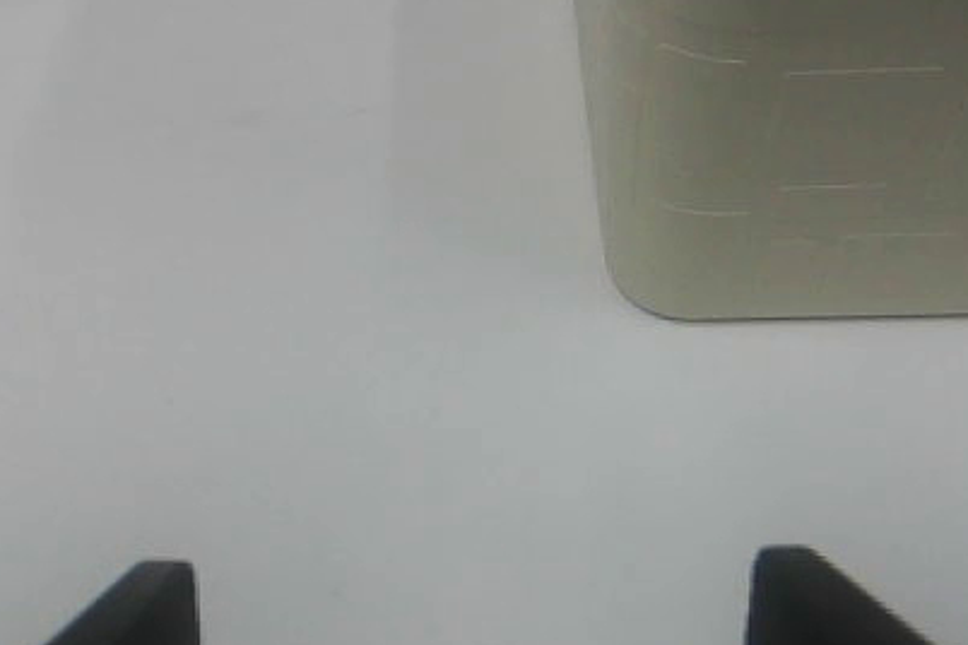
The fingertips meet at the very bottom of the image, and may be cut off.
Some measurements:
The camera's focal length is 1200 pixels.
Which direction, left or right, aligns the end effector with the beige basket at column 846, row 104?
right

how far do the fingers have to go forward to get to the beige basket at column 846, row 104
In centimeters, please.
27 centimeters

